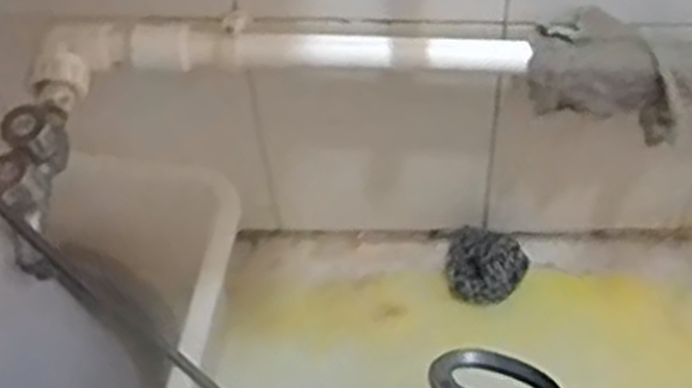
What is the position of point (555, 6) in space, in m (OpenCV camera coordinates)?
(0.155, -0.140, 0.713)

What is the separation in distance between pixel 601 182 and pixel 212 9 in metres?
0.398

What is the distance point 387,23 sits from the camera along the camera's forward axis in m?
0.732

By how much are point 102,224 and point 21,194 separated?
23.6 centimetres

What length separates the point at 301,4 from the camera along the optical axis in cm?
73.0

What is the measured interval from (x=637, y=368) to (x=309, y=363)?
0.942 ft

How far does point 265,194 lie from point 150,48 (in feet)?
0.907

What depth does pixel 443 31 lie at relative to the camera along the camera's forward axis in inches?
29.10

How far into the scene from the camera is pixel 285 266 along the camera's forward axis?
95.7 centimetres

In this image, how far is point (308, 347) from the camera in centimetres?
90.4

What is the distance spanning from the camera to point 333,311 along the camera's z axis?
36.33 inches

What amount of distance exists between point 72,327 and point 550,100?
0.397 meters

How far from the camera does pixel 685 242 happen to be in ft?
3.199

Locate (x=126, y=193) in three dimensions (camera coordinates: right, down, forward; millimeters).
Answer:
(-183, -3, 894)

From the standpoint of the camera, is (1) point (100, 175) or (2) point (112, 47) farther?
(1) point (100, 175)

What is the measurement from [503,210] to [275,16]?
0.327 meters

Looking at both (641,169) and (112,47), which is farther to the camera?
(641,169)

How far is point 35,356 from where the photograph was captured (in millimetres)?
783

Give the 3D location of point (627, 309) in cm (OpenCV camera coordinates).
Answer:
(26.0, 10.9, 89.7)

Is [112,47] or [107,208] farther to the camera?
[107,208]

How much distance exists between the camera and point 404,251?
3.195ft
